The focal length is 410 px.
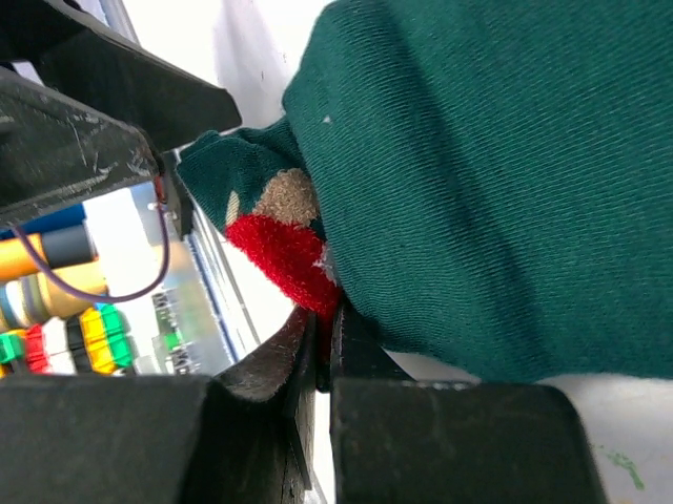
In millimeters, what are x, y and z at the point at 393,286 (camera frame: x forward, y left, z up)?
(98, -12, -9)

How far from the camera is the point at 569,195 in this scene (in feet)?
0.22

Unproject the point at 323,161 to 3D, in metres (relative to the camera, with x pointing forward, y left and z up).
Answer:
(0.102, 0.005, 0.022)

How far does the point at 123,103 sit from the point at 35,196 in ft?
0.21

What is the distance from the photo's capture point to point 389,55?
0.08 m

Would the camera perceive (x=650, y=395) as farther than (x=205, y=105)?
No

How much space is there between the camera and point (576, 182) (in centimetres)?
6.5

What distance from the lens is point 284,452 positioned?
2.38 inches

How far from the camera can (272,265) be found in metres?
0.12

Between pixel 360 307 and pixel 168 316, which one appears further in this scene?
pixel 168 316

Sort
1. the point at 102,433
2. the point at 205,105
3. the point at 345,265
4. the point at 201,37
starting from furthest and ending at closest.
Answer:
the point at 201,37 > the point at 205,105 > the point at 345,265 > the point at 102,433

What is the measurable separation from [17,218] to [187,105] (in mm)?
71

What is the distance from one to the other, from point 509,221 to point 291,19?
105 mm

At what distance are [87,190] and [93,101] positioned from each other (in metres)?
0.07

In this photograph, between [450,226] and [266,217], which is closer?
[450,226]

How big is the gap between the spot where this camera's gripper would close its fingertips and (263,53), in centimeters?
10.0

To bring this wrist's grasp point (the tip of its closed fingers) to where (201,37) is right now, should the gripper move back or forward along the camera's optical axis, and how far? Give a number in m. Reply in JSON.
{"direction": "forward", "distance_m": 0.070}

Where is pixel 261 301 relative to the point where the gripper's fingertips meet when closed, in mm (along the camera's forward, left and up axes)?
(110, 47, -14)

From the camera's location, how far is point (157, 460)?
3.1 cm

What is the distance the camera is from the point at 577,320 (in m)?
0.07

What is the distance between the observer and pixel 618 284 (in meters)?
0.06

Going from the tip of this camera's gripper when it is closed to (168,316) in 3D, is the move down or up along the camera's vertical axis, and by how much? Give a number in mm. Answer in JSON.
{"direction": "down", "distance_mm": 115}

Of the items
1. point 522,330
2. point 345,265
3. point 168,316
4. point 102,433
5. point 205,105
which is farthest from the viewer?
point 168,316

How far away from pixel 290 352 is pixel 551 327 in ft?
0.17

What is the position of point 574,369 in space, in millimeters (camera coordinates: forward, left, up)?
(76, -43, -22)

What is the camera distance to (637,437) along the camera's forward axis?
7.4cm

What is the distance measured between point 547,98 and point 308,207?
0.07 meters
